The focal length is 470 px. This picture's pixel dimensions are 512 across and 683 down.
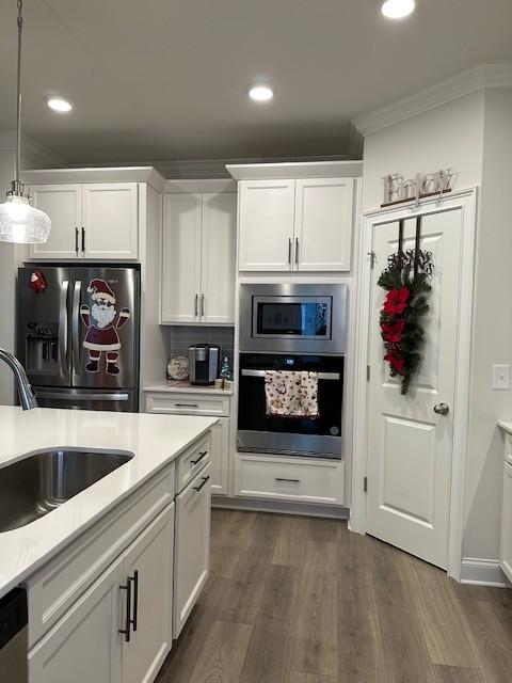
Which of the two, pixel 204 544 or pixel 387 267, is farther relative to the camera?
pixel 387 267

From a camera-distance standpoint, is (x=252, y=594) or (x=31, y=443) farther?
(x=252, y=594)

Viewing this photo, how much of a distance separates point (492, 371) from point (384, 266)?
2.96ft

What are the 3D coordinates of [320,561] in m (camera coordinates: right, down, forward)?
(0.38, 1.29, 2.72)

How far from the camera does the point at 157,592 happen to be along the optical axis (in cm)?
161

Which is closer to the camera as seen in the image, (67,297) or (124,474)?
(124,474)

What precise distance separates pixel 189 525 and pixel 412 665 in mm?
1068

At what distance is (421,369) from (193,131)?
2.29m

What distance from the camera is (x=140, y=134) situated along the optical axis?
11.3ft

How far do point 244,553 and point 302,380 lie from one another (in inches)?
45.6

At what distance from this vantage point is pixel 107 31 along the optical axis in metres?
2.21

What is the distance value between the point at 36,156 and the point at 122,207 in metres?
0.95

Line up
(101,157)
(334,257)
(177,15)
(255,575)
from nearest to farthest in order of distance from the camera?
(177,15)
(255,575)
(334,257)
(101,157)

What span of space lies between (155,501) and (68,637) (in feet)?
1.75

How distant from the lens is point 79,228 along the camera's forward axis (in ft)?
11.5

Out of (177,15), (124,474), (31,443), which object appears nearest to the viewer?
(124,474)

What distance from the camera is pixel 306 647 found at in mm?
1989

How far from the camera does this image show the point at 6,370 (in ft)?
11.7

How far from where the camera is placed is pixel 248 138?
11.3 ft

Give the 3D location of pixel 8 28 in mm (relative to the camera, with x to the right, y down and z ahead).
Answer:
(-1172, -1480, 2201)

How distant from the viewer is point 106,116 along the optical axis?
314cm

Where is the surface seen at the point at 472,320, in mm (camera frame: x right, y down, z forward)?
(1169, -113, 2520)

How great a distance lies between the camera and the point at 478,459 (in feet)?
8.33
